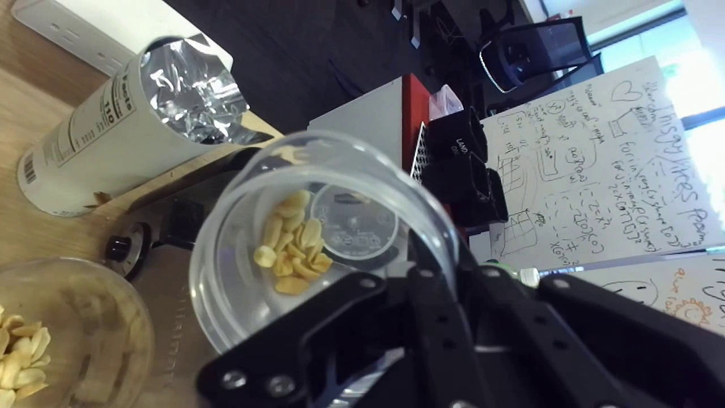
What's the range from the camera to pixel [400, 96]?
Approximately 1635 millimetres.
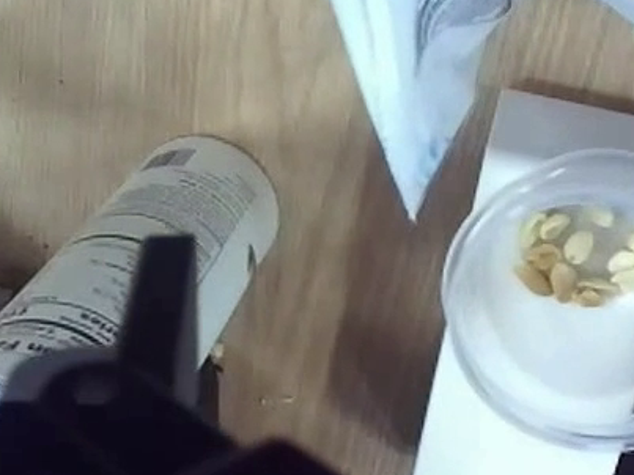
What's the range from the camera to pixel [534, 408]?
Approximately 401 millimetres.
